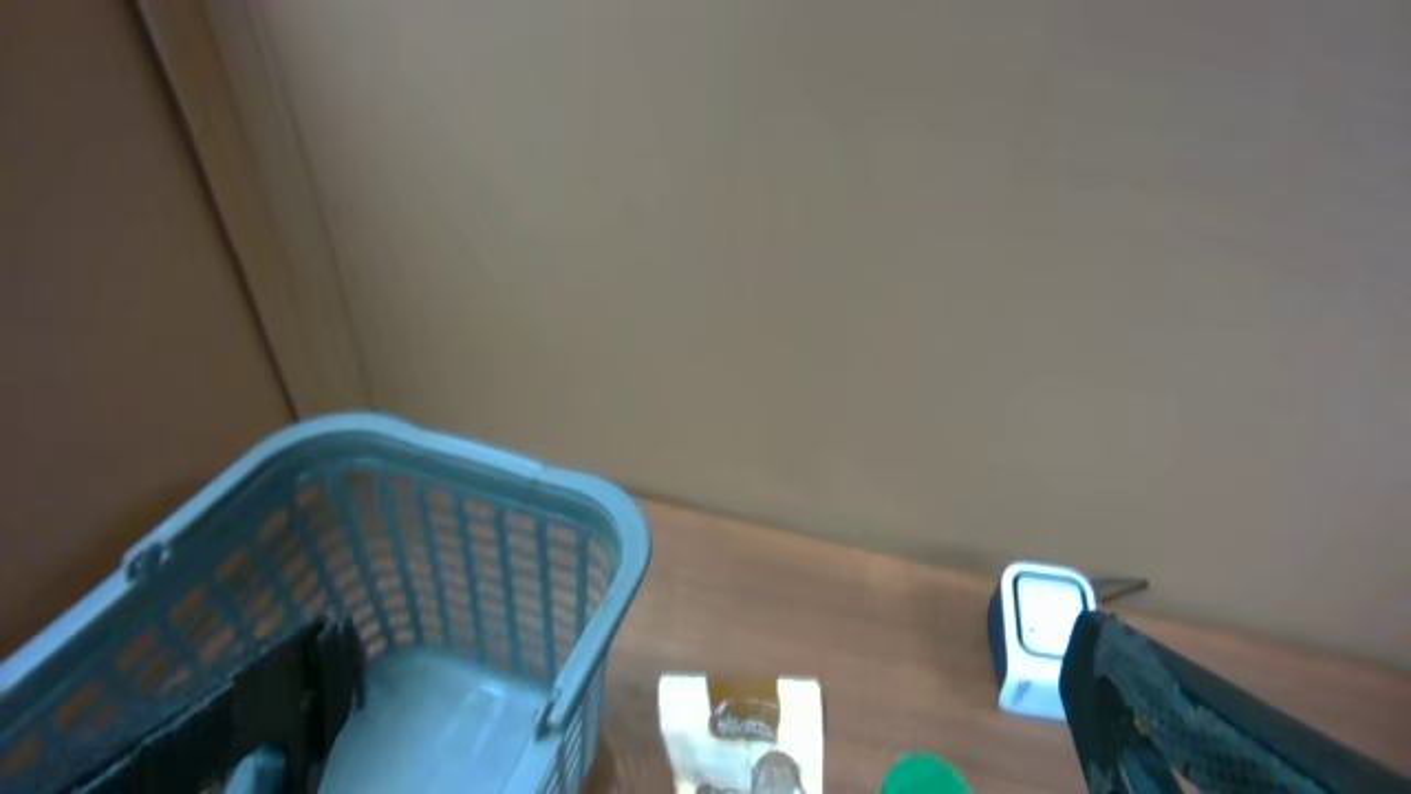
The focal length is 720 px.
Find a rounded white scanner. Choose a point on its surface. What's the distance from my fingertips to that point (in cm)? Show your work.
Where the fingertips would meet: pixel (699, 651), depth ~ 9.5 cm
Rounded white scanner: pixel (1041, 598), depth ~ 68.8 cm
Forward = object depth - fingertip depth = 68.8 - 9.5 = 59.3 cm
Right of the fingertips ~ 32.5 cm
Down from the fingertips ~ 16.0 cm
Total distance = sqrt(forward**2 + right**2 + down**2) = sqrt(59.3**2 + 32.5**2 + 16.0**2) = 69.5 cm
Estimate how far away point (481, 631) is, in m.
0.630
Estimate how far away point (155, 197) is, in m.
0.611
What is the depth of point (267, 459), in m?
0.511
